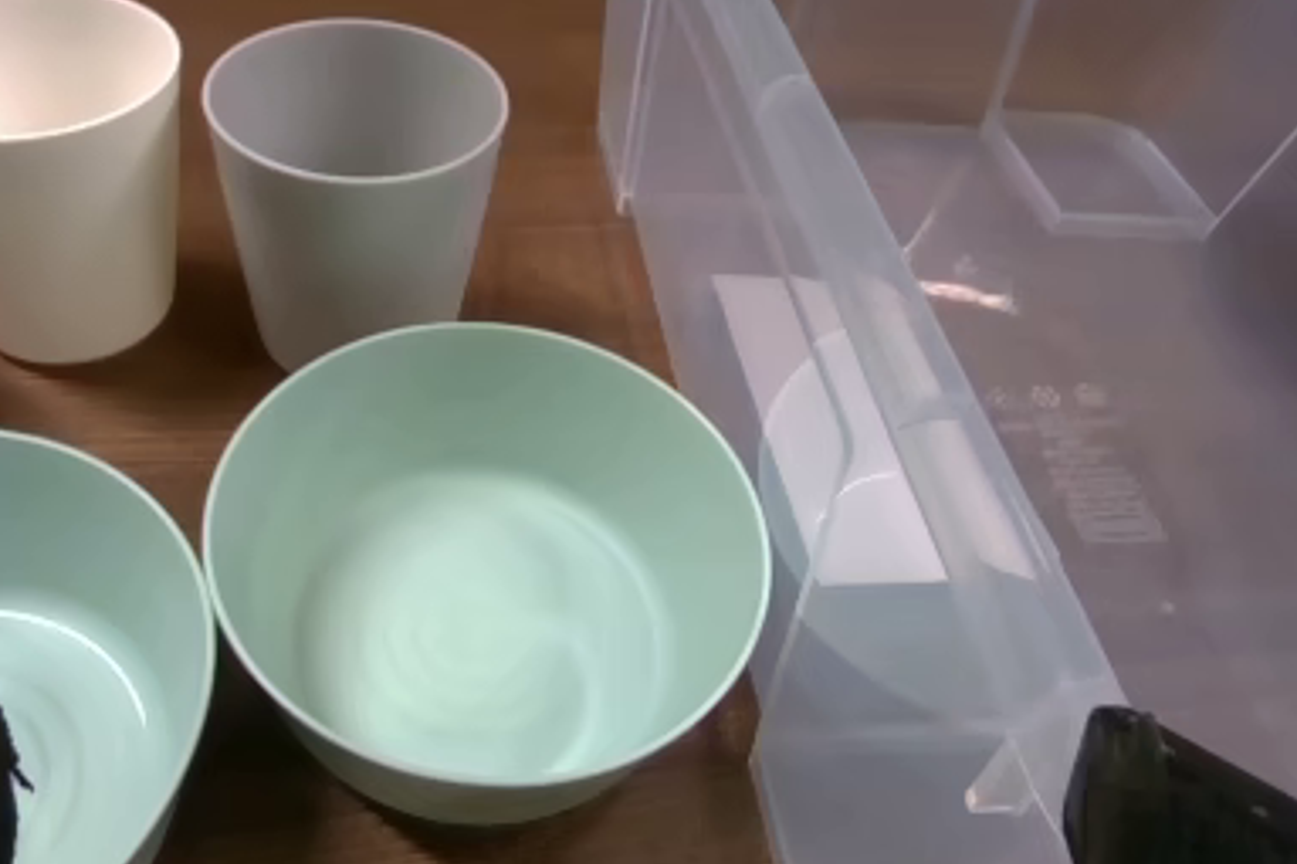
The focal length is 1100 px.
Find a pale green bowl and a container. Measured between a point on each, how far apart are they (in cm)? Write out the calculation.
Pale green bowl: at (489, 553), depth: about 28.1 cm
Container: at (1024, 8), depth: about 42.9 cm
Difference across the image: about 27.7 cm
Depth difference = 42.9 - 28.1 = 14.8 cm
Total distance = sqrt(difference across the image^2 + depth difference^2) = sqrt(27.7^2 + 14.8^2) = 31.4 cm
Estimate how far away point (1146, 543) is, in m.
0.310
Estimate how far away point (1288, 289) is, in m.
0.401
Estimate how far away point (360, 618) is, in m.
0.263
